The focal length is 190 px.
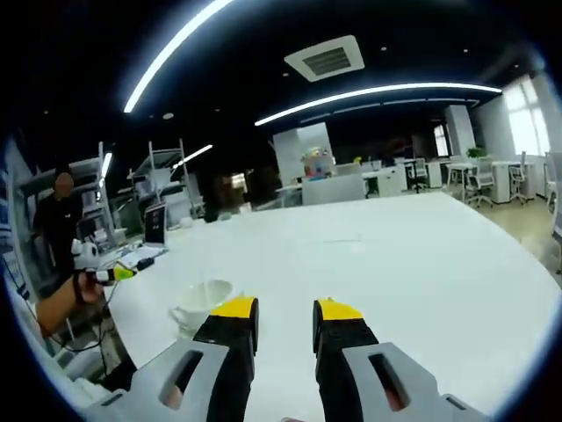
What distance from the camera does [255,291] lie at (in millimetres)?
374

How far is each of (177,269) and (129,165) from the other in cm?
523.7

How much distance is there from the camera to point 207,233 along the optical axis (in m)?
1.041

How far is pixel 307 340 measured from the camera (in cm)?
21.6

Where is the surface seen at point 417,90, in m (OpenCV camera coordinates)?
(3.189, -2.947, 2.866)

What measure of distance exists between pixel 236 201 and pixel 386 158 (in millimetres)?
4797

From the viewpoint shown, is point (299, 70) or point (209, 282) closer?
point (209, 282)

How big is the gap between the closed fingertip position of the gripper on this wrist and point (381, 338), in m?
0.170

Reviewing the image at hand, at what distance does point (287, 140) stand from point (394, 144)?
3.390 metres

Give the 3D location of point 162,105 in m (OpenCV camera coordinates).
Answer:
(-2.062, -1.783, 2.217)

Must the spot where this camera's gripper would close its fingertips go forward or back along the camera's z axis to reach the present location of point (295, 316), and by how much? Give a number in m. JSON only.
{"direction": "forward", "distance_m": 0.146}

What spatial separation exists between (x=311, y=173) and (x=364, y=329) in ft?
14.277

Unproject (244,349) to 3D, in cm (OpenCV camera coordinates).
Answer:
(-1.4, 4.8, 5.1)

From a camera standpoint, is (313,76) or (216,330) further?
(313,76)

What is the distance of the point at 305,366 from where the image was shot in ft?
0.562

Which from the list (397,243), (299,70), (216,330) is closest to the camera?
(216,330)

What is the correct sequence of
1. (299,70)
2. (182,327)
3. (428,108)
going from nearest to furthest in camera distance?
1. (182,327)
2. (299,70)
3. (428,108)

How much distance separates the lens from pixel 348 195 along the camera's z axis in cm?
119.3

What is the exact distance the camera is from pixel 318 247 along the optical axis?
539mm

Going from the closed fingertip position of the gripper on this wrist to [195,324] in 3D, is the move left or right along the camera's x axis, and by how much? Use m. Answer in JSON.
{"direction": "left", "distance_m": 0.149}

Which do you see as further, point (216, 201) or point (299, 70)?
point (216, 201)

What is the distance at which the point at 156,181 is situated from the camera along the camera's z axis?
2.342 metres

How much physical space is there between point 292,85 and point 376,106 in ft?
10.155

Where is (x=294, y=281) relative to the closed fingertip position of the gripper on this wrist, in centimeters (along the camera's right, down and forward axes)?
(0.9, 9.5, 25.6)

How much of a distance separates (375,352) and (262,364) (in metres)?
0.212

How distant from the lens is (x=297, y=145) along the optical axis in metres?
5.696

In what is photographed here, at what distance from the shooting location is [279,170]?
6074 mm
